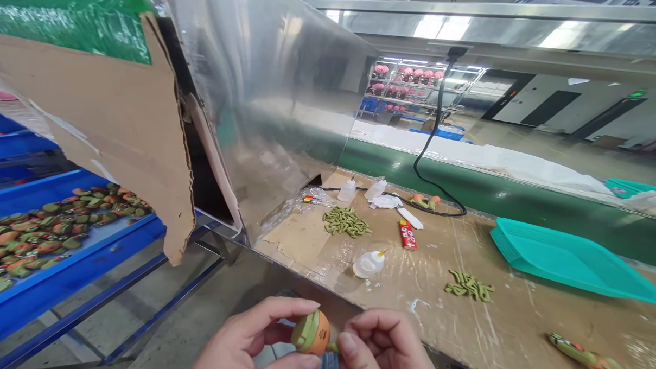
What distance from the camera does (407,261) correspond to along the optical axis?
1.200 ft

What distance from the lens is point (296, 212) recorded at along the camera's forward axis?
40.9 centimetres

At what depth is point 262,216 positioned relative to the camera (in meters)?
0.28

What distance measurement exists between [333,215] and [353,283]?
16.9 cm

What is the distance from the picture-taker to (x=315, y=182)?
493mm

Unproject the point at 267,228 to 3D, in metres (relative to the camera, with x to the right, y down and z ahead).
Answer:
(-0.116, 0.110, 0.322)

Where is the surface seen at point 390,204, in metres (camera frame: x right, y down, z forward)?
(0.168, 0.071, 0.482)

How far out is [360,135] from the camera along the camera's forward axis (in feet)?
3.11

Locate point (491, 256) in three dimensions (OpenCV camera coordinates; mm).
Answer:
(367, 215, 428)

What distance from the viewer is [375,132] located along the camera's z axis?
104.3 cm

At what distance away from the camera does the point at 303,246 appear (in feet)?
1.11

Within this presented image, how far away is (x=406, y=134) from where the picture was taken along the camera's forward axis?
1132mm

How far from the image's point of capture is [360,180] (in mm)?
581
